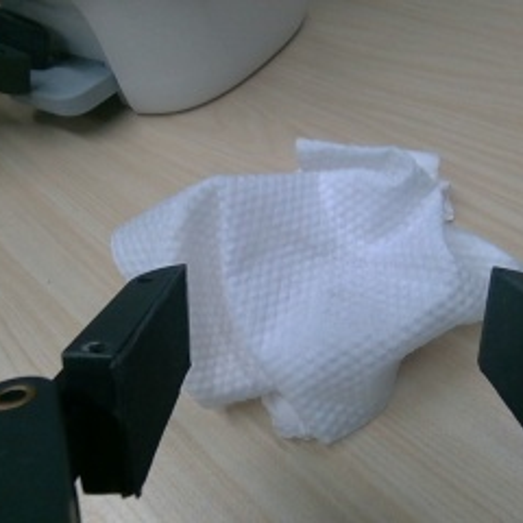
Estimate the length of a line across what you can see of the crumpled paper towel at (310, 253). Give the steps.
True span ≈ 8.3 cm
Edge pixels: (266, 175), (391, 394)
Span in the image = √((391 - 266)² + (394 - 175)²) = 252 px
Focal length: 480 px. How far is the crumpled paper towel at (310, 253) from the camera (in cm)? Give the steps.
Distance from the camera = focal length × true span / span in the image = 480 × 8.3 / 252 = 15.8 cm
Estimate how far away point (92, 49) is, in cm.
26.9
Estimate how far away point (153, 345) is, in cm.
7.9
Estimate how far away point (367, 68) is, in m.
0.30
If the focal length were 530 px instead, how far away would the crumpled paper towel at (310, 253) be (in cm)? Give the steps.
Distance from the camera = focal length × true span / span in the image = 530 × 8.3 / 252 = 17.5 cm
